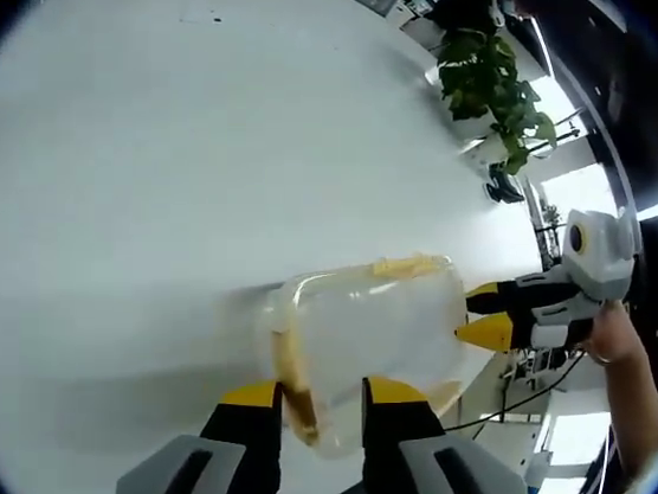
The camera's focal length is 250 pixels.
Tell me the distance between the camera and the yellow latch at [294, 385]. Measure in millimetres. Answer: roughly 101 mm
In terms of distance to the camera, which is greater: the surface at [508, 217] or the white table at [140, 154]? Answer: the surface at [508, 217]
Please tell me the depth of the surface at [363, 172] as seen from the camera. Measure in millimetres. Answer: roughly 277 mm
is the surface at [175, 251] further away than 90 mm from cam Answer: yes
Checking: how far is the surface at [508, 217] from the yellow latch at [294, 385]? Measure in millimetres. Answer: roughly 838 mm
